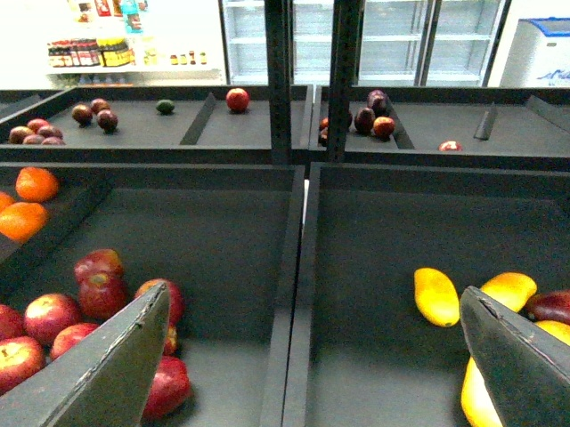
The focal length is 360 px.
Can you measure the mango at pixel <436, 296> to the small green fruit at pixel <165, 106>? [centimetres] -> 133.8 cm
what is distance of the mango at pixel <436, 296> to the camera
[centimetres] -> 57.8 cm
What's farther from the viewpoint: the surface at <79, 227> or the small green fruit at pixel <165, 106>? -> the small green fruit at pixel <165, 106>
